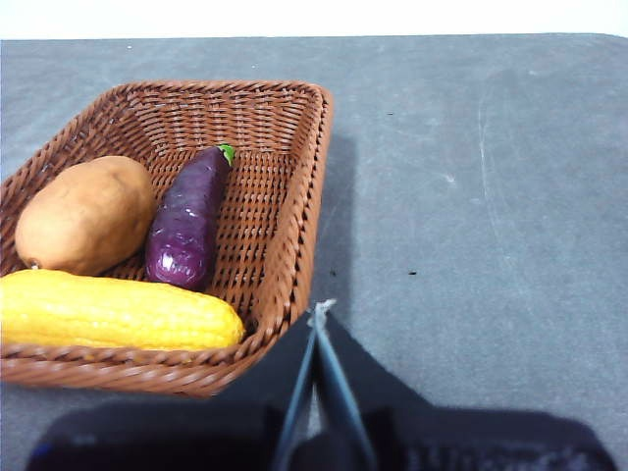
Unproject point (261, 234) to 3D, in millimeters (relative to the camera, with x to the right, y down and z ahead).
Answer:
(-42, 0, 309)

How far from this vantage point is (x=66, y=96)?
520 mm

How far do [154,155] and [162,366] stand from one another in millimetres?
268

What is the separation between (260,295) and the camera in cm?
25.6

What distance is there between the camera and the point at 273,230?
1.029 ft

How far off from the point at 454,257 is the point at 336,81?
0.322 metres

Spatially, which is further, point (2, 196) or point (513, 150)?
point (513, 150)

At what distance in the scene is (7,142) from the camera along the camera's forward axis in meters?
0.434

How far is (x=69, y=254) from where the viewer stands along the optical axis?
0.233m

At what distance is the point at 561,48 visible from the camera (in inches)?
24.09

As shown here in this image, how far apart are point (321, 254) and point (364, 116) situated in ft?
0.721

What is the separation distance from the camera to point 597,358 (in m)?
0.241

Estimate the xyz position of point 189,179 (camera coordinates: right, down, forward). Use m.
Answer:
(-0.086, -0.036, 0.288)

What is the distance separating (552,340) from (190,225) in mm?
214

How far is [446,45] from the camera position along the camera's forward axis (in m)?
0.638

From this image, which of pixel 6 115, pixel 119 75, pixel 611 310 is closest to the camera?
pixel 611 310

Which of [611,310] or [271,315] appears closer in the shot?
[271,315]
